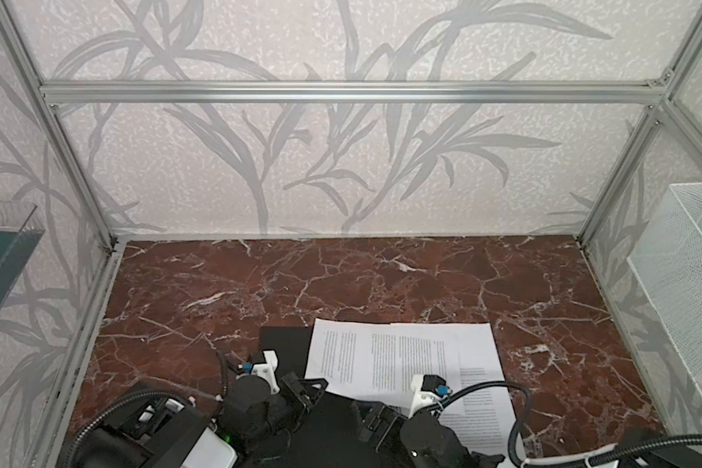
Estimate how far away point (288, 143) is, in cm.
108.1
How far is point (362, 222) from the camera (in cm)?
124.9
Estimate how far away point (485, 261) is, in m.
1.200
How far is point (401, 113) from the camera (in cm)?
103.1
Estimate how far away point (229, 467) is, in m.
0.692
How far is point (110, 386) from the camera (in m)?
0.986
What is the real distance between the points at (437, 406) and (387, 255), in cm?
49.9
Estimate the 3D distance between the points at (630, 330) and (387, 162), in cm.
66.0
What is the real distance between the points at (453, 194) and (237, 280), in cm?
54.6
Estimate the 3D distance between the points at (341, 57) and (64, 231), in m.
0.691
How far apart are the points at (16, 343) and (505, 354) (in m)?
0.949
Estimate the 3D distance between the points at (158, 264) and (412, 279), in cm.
59.8
